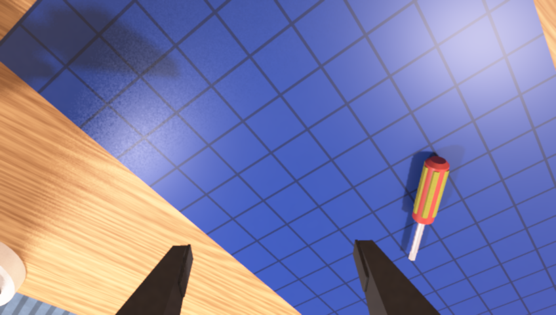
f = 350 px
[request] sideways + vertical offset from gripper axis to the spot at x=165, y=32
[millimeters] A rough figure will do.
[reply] 65 millimeters to the left, 54 millimeters up
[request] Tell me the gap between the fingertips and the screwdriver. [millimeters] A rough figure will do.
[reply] about 178 millimeters
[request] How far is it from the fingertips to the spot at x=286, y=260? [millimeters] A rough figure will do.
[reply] about 205 millimeters
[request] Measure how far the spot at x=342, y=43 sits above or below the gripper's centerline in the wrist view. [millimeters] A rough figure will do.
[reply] 47 millimeters up
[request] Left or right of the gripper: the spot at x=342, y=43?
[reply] right
